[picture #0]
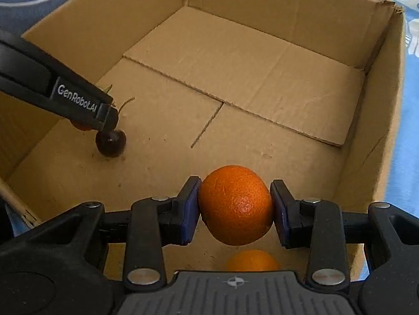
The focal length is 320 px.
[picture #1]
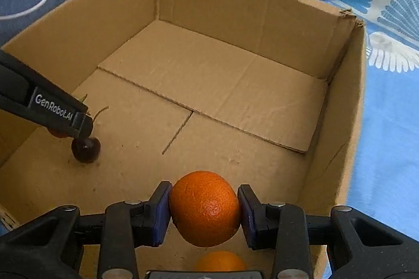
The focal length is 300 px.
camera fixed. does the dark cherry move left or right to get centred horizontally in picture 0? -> right
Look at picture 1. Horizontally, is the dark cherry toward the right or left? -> left
